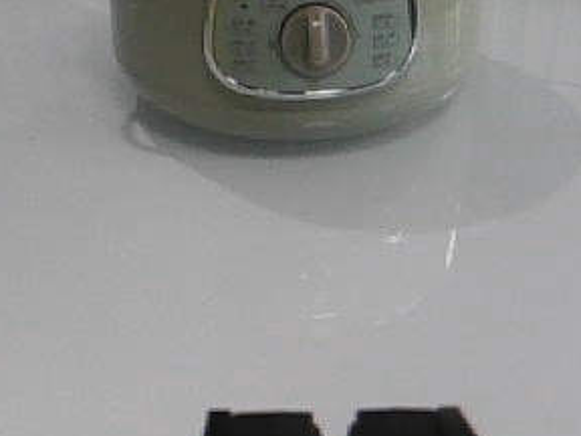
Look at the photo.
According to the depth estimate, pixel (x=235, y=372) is 44.6 centimeters from the camera.
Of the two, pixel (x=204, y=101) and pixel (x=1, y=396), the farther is pixel (x=204, y=101).
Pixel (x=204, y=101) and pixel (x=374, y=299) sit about 17.7 centimeters from each other.
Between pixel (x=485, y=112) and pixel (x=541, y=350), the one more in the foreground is pixel (x=541, y=350).
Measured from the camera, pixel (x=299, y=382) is 44.0 centimeters away.
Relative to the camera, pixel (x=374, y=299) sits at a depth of 48.9 centimeters.
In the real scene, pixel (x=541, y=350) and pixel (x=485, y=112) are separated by 24.6 centimeters, point to point.
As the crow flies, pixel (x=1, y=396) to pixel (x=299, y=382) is 13.1 centimeters.
